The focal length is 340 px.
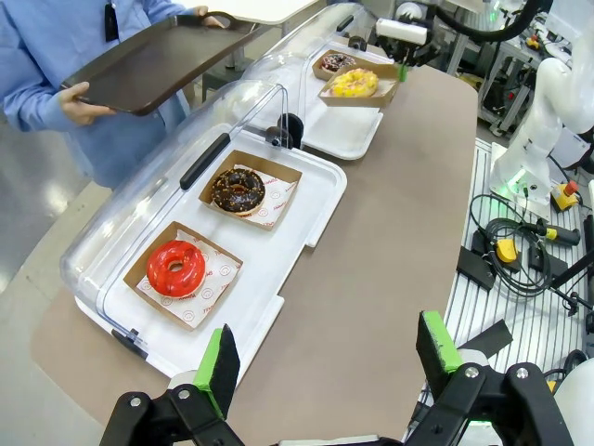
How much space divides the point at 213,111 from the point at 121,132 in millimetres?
312

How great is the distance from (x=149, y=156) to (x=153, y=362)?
28.2 centimetres

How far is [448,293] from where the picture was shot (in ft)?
1.74

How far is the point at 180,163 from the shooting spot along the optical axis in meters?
0.39

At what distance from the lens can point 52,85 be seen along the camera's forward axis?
0.48 meters

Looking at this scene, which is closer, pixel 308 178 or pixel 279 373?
pixel 279 373

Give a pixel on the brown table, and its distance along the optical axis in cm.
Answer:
(390, 233), 58.4 cm

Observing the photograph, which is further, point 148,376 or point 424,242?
point 424,242

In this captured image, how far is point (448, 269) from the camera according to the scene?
0.55 metres

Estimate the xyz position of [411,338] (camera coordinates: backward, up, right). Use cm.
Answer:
(-48.4, -17.4, 18.0)

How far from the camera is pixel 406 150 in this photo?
0.70m

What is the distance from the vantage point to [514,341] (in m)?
0.62

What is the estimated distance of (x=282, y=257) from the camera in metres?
0.54

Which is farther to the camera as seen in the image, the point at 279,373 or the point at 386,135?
the point at 386,135

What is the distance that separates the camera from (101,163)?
639 mm

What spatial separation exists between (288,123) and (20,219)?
72.48 inches

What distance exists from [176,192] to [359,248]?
319 mm

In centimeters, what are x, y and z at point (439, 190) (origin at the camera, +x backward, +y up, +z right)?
(-64.8, 7.4, 29.5)
